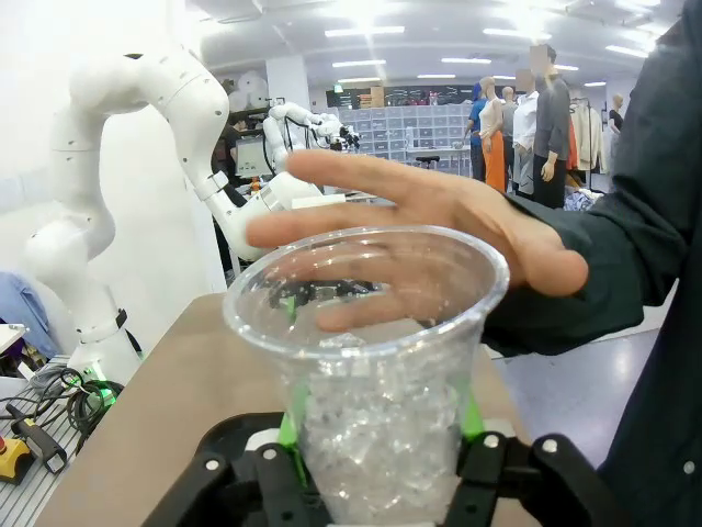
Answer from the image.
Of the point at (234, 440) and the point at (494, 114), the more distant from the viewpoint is the point at (494, 114).
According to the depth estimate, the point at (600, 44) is 4.0 metres from the camera.
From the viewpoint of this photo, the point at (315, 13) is 3.5 metres away.
